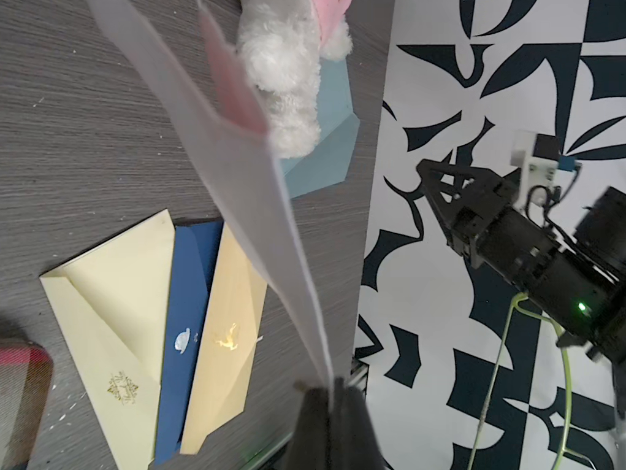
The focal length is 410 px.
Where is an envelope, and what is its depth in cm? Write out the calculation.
Pixel: (238, 287)
Endpoints: (201, 338), (255, 349)
Apparent size = √((255 − 201)² + (349 − 338)²) = 55 px
Real size ≈ 5.6 cm
Depth = focal length × real size / apparent size = 410 × 5.6 / 55 = 41.7 cm
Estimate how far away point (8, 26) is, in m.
0.26
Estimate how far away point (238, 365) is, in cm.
42.6
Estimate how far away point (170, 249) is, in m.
0.38
